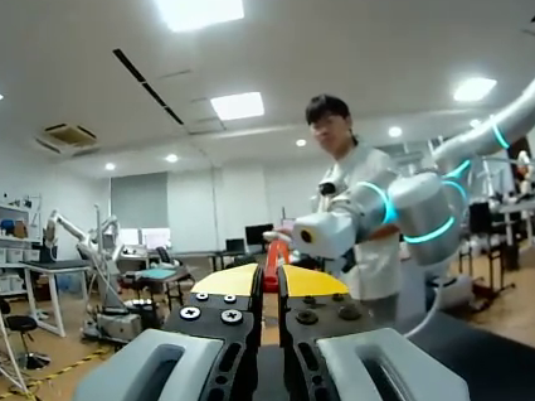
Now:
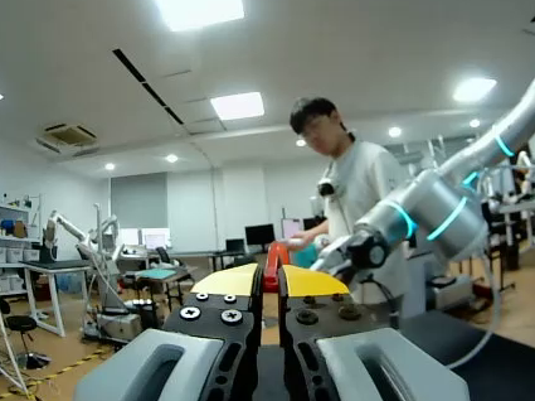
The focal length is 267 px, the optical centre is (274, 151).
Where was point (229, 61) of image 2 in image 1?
[229, 61]
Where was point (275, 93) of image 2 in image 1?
[275, 93]
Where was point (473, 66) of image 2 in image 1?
[474, 66]
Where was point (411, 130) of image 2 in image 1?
[411, 130]
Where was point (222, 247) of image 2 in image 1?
[222, 247]
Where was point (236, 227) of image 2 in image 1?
[236, 227]
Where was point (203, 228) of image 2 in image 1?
[203, 228]
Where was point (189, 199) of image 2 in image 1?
[189, 199]
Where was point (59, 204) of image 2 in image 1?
[59, 204]
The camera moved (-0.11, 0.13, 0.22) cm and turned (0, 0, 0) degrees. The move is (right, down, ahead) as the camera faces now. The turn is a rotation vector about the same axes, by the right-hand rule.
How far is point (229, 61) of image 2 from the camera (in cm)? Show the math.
Match in image 1: (229, 61)
Lens distortion: small
Without the rotation = (229, 61) rotated by (0, 0, 0) degrees = (229, 61)
Disparity in x = 229 - 229 = 0 px, too small to triangulate
Depth by eye ≈ 236.4 cm
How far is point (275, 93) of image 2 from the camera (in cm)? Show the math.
Match in image 1: (275, 93)
Lens distortion: small
Without the rotation = (275, 93) rotated by (0, 0, 0) degrees = (275, 93)
Disparity in x = 275 - 275 = 0 px, too small to triangulate
Depth by eye ≈ 303.7 cm
